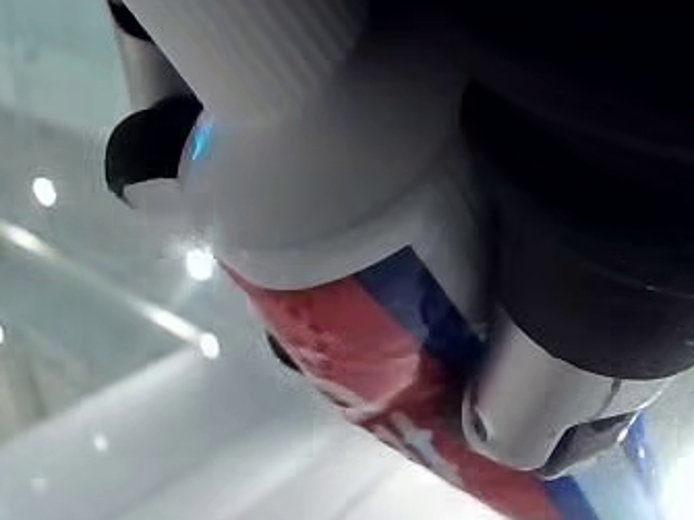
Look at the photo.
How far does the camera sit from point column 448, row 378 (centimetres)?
I'd say 9 cm.
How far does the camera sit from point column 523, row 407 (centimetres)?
I'd say 8 cm.
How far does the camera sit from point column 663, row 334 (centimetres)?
I'd say 7 cm.
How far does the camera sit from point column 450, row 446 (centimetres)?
I'd say 10 cm.
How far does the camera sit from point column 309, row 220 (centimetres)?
I'd say 7 cm.
